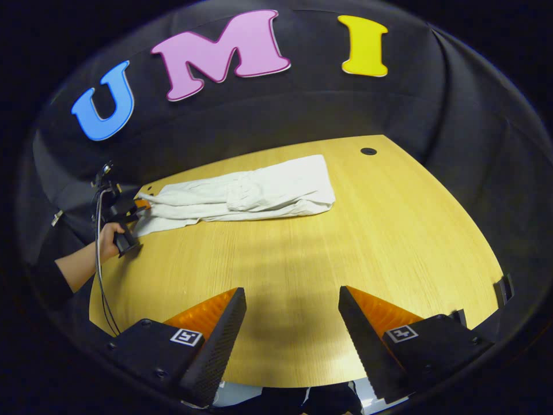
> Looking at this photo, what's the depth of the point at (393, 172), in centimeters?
roughly 42.2 centimeters
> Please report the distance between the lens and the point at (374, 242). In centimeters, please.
roughly 29.7 centimeters
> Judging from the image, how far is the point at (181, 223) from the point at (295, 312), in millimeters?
roughly 376 millimeters
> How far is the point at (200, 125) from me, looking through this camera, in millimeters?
roughly 511 millimeters
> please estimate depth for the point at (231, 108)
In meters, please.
roughly 0.482 meters
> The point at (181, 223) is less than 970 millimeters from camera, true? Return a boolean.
true
